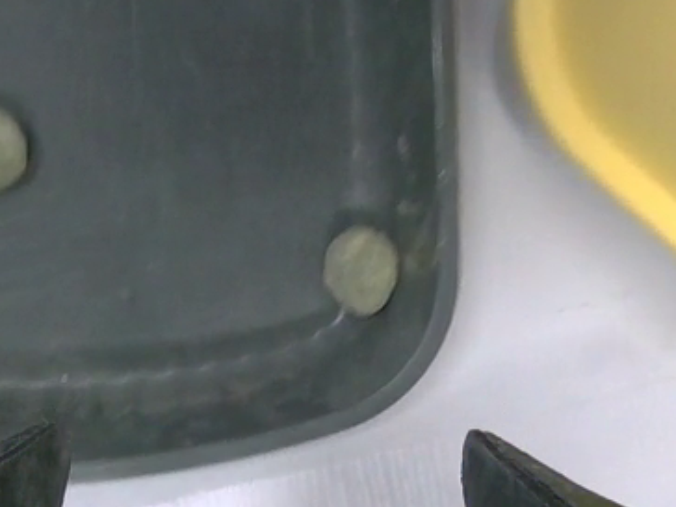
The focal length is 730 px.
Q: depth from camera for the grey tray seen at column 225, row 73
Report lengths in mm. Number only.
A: 306
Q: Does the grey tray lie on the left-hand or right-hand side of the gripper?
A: left
